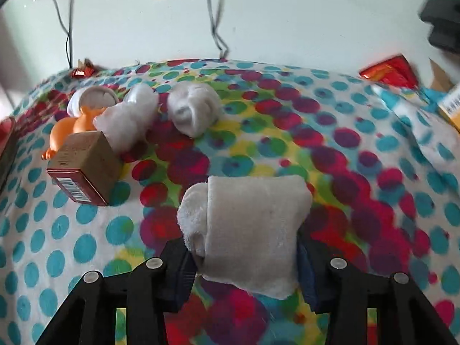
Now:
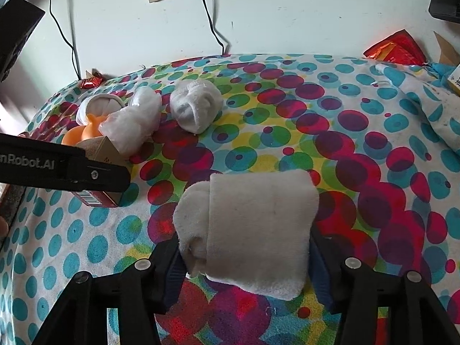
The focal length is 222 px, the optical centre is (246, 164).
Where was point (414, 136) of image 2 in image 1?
[403, 158]
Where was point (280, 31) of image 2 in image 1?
[281, 42]
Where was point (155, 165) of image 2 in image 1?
[148, 166]
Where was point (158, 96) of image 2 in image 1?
[156, 95]
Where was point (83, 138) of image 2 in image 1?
[75, 130]
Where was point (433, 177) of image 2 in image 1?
[419, 197]
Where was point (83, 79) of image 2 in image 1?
[75, 67]
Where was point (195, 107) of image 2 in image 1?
[195, 110]
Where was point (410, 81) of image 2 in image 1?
[404, 106]
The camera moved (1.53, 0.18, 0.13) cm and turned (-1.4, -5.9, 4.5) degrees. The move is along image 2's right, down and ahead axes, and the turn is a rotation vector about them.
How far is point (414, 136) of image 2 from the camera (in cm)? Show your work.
Same point in image 1: (403, 158)
Lens distortion: too large to triangulate
Estimated depth ≈ 14.5 cm
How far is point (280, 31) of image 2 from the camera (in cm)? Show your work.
Same point in image 1: (281, 42)
Lens distortion: too large to triangulate
Estimated depth ≈ 26.1 cm
